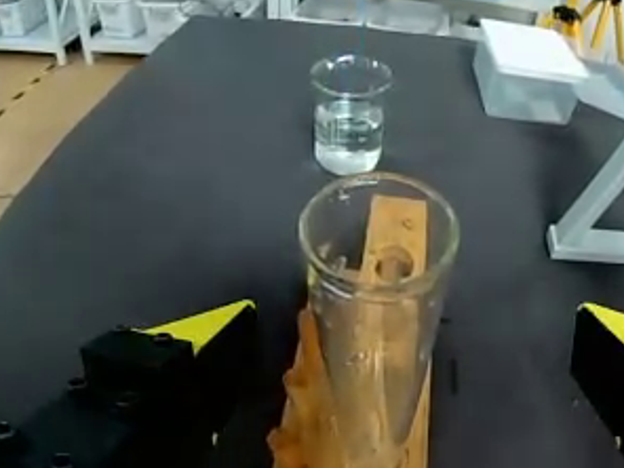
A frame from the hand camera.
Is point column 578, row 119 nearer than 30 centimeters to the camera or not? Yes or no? No.
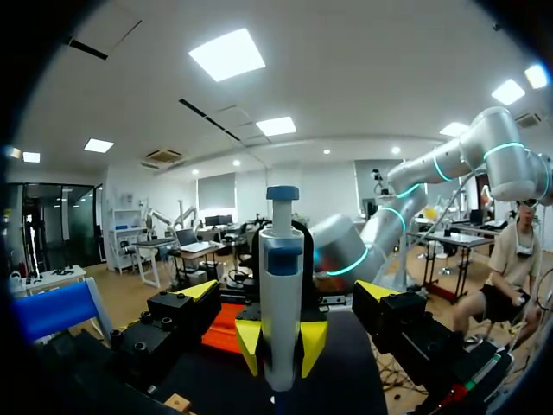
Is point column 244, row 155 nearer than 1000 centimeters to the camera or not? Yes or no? Yes.
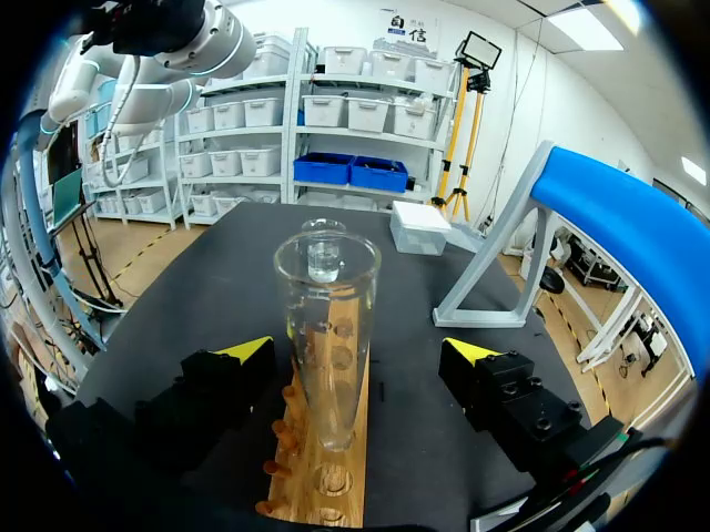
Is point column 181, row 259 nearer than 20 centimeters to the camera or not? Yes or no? No.
